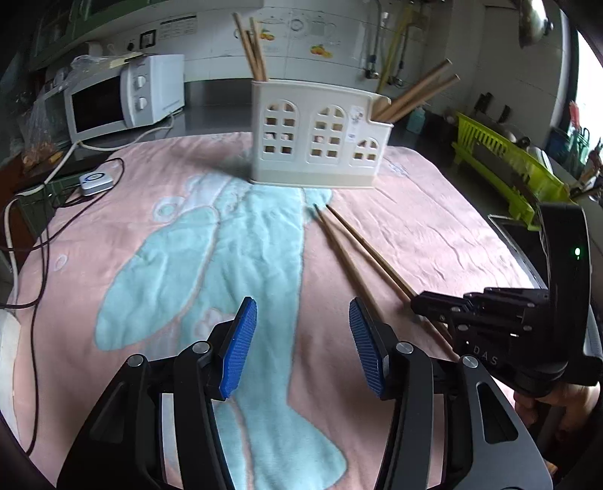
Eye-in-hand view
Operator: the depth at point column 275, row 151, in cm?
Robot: 28.7cm.
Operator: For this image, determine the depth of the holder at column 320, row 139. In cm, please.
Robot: 28.0cm.
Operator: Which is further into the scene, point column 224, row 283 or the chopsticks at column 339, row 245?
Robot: The chopsticks at column 339, row 245.
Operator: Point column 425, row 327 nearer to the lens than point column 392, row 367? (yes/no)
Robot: No.
